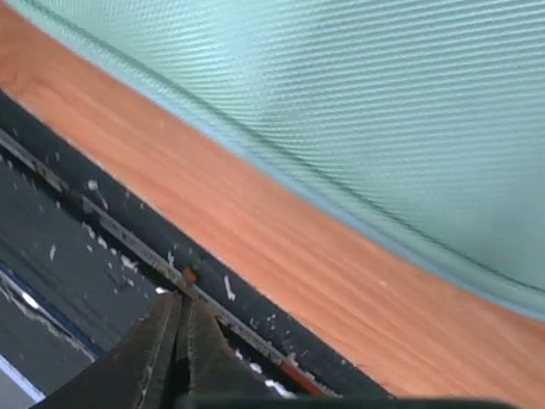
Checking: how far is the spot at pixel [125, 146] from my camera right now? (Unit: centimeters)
The depth of the spot at pixel [125, 146] is 28.1 cm.
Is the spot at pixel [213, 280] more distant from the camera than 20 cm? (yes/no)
Yes
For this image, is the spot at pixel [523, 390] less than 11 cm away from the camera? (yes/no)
No
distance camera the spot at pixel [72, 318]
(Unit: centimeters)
The spot at pixel [72, 318] lies at roughly 32.2 cm from the camera.
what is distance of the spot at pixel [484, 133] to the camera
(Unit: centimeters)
The estimated depth of the spot at pixel [484, 133] from the camera is 13.4 cm.
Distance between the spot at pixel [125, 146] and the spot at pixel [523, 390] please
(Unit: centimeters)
In the real scene, the spot at pixel [125, 146] and the spot at pixel [523, 390] are separated by 19.7 cm, point to point.
